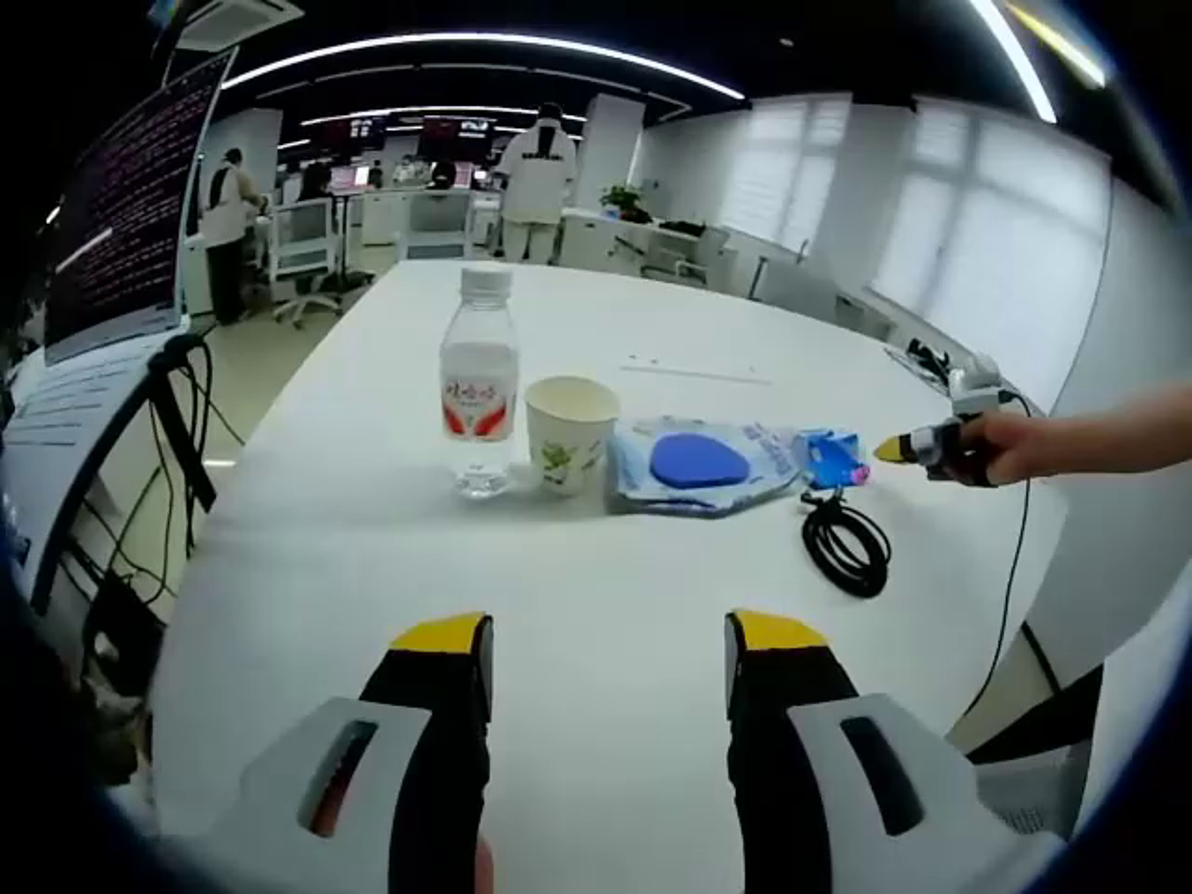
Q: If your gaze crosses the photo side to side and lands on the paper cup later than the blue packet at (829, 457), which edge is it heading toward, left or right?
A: left
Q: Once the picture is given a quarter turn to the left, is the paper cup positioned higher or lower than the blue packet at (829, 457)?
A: lower
